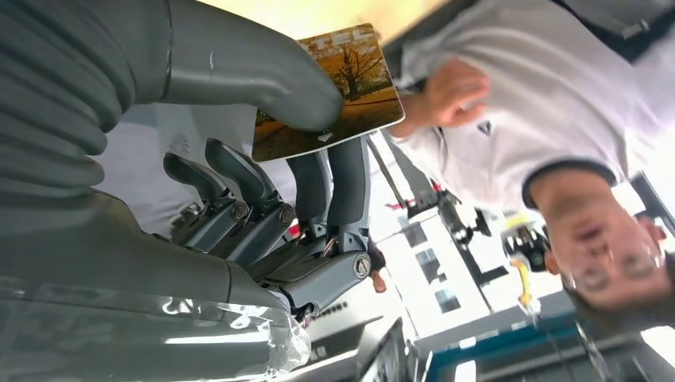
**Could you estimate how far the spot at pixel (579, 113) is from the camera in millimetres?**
Approximately 609 mm

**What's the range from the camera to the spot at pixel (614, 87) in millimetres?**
Approximately 592 mm

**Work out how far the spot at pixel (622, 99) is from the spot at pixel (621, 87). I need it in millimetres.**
Approximately 21 mm

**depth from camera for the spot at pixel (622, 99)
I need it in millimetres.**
Approximately 591 mm

